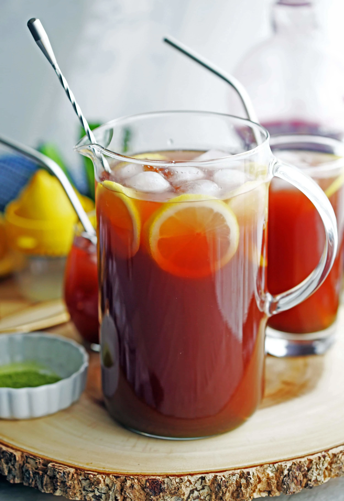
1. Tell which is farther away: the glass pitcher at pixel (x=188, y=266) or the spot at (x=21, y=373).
the spot at (x=21, y=373)
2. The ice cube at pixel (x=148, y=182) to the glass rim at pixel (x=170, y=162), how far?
2.1 centimeters
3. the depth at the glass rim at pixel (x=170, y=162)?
61.6 centimeters
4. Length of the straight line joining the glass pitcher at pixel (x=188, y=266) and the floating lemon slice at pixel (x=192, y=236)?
2.1 centimeters
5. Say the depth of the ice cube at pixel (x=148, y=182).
62.7 centimeters
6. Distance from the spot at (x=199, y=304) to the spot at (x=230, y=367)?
5.7 centimeters
